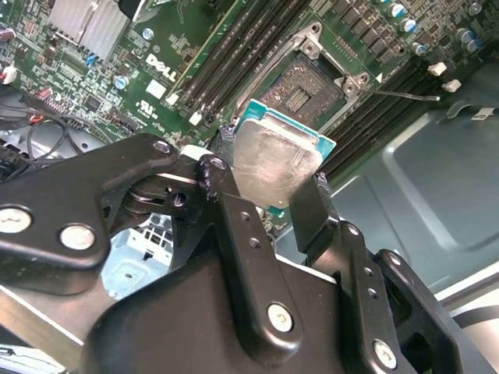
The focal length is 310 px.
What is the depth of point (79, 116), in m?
0.27
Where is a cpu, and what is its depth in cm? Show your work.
Location: (273, 160)
Edge pixels: (234, 141), (307, 178)
Size in the image = √((307 − 234)² + (178 − 141)²) = 82 px
Actual size ≈ 4.0 cm
Distance = focal length × actual size / size in the image = 310 × 4.0 / 82 = 15.1 cm
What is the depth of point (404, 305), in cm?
10.1
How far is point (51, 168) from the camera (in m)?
0.07
